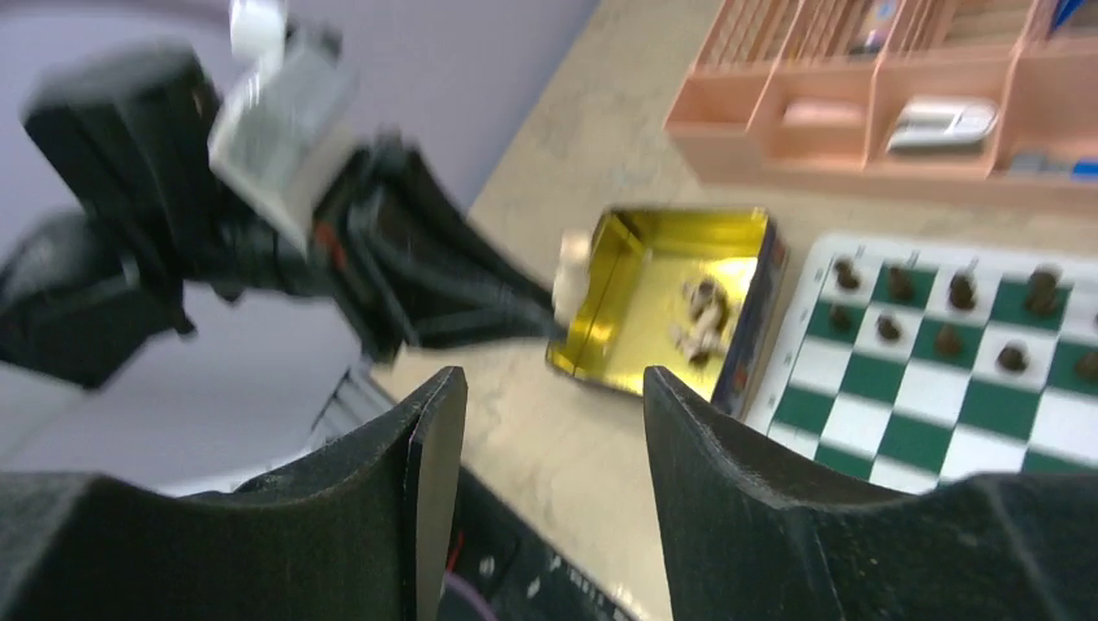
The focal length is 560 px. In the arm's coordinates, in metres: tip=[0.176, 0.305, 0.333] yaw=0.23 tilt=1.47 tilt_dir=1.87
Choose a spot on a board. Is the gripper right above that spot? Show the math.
Board: pixel (909, 417)
Going straight down, the gripper lands at: (827, 546)
Gap right in the image: about 0.072 m
Gap up in the image: about 0.076 m
Image right, in the arm's axes = (cos(yaw), sin(yaw)) = (cos(0.23), sin(0.23)) = (0.974, 0.228)
Image up, in the arm's axes = (-sin(yaw), cos(yaw)) = (-0.228, 0.974)
Move = gap right * image right + gap up * image up = 0.072 * (0.974, 0.228) + 0.076 * (-0.228, 0.974) = (0.053, 0.090) m
Goal = tip + move = (0.176, 0.305) + (0.053, 0.090) = (0.229, 0.395) m
Length of the move = sqrt(0.053^2 + 0.090^2) = 0.104 m
Lined up (within 0.02 m)? 0.104 >= 0.02, so no
